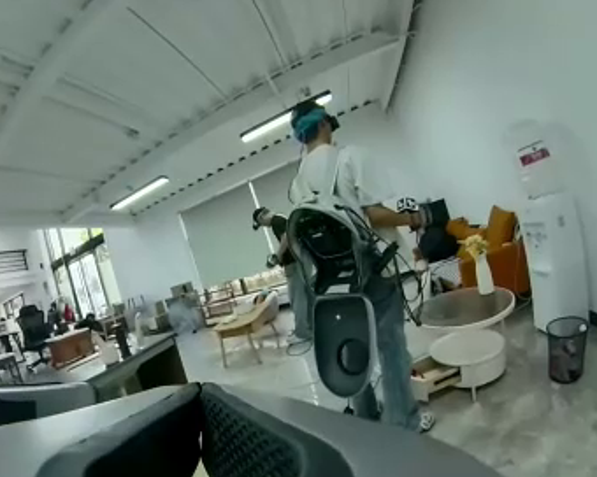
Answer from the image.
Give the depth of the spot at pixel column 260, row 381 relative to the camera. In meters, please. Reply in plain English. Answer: 2.10 m from the camera.
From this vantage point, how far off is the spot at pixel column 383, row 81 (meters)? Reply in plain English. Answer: Estimated at 3.63 m.
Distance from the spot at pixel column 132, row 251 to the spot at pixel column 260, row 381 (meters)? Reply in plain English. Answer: About 3.58 m apart.
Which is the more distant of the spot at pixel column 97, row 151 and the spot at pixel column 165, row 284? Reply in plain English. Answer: It's the spot at pixel column 165, row 284.
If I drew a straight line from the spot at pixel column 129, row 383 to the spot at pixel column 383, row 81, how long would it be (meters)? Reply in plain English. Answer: Estimated: 4.54 m.
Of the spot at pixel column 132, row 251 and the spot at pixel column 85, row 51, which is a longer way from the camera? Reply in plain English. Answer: The spot at pixel column 132, row 251 is the more distant one.
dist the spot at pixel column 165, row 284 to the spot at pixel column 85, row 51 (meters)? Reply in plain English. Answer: 3.88 m
